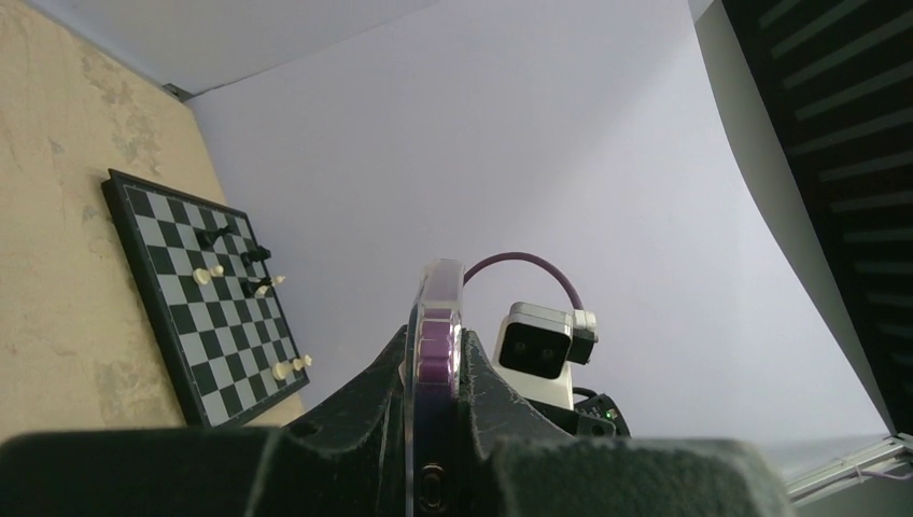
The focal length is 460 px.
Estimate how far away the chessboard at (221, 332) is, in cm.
58.8
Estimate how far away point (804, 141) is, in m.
2.134
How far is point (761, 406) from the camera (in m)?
0.816
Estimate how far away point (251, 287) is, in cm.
70.1
